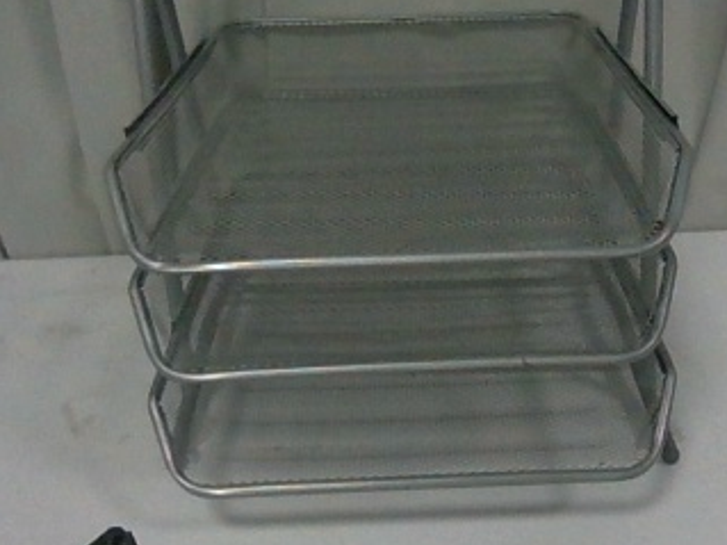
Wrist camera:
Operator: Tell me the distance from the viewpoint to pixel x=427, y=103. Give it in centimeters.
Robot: I'd say 69.5 cm.
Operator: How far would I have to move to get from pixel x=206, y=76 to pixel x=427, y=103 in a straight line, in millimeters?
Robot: Around 172 mm, point to point.
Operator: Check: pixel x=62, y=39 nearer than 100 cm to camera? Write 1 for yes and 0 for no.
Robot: 1
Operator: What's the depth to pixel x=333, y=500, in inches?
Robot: Approximately 19.4 in.
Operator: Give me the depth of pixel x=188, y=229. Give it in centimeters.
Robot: Depth: 46.9 cm.
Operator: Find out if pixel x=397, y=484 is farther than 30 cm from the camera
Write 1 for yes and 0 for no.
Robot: 1
